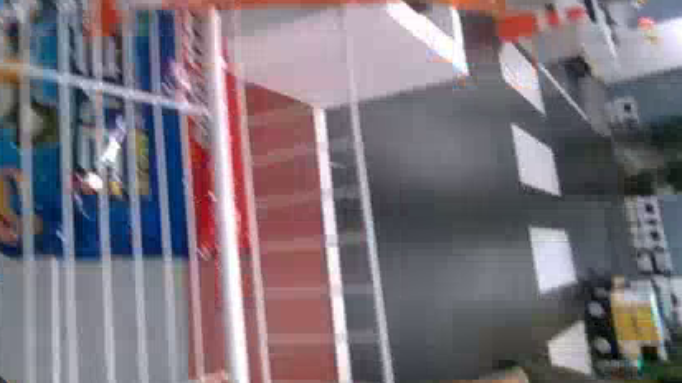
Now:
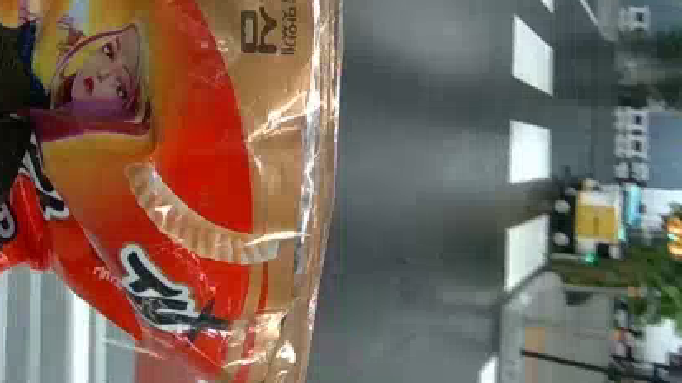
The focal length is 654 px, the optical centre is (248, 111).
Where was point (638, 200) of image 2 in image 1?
[669, 292]
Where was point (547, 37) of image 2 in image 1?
[544, 139]
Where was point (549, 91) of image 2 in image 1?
[556, 192]
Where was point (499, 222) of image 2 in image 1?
[537, 336]
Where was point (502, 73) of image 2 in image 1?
[509, 182]
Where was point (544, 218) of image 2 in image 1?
[580, 325]
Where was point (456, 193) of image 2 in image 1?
[489, 312]
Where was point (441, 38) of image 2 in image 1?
[446, 156]
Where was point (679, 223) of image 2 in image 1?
out of view
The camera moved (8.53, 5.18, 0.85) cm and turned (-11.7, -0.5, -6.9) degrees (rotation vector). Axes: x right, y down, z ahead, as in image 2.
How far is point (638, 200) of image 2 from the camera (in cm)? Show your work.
In image 1: (669, 292)
Lens distortion: small
Without the rotation = (669, 292) rotated by (11.7, 0.5, 6.9) degrees = (643, 202)
Parallax in x = 643 - 638 = 5 px, too small to triangulate
Depth by eye ≈ 711.0 cm
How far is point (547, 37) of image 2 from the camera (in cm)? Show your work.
In image 1: (544, 139)
Lens distortion: small
Without the rotation = (544, 139) rotated by (11.7, 0.5, 6.9) degrees = (555, 41)
Parallax in x = 555 - 547 = 8 px, too small to triangulate
Depth by eye ≈ 599.6 cm
